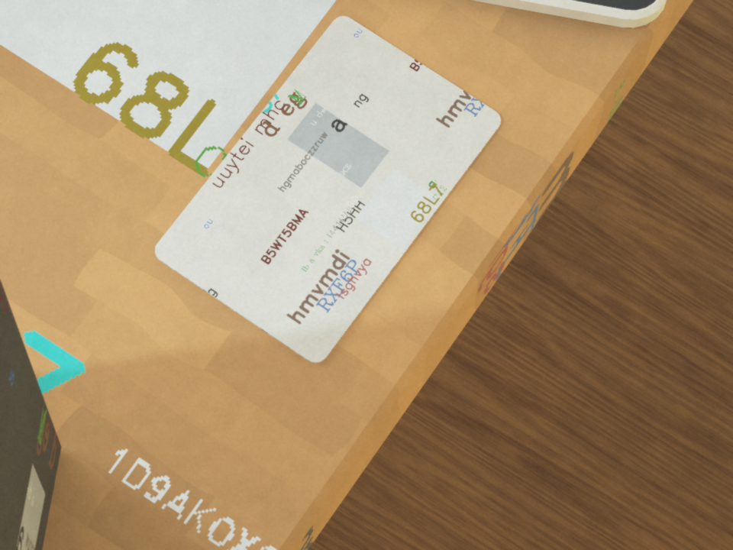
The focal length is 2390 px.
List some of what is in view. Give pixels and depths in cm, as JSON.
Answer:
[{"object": "card", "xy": [327, 189], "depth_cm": 63.1}]

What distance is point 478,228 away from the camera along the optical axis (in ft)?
2.06

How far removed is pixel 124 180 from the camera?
2.072 ft

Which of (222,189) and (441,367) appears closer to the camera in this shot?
(222,189)

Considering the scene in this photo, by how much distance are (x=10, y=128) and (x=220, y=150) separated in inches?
2.21

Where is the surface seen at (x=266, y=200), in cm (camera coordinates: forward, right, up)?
(62.9, -2.6, 2.0)

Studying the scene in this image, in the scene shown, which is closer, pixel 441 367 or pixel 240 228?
pixel 240 228

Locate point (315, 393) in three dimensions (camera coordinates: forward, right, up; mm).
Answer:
(612, -13, -30)

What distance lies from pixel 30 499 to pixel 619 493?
778mm

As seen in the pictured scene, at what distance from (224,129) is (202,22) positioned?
1.27 inches

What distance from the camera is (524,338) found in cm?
134.1

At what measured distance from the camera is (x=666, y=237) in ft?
4.47

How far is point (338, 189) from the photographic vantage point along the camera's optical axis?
0.63 m

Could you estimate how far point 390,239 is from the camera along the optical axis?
626 mm

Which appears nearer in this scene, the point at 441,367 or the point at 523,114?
the point at 523,114

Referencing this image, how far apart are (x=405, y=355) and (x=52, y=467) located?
95 millimetres

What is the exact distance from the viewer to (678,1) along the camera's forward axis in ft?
2.17

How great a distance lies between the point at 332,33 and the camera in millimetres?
647
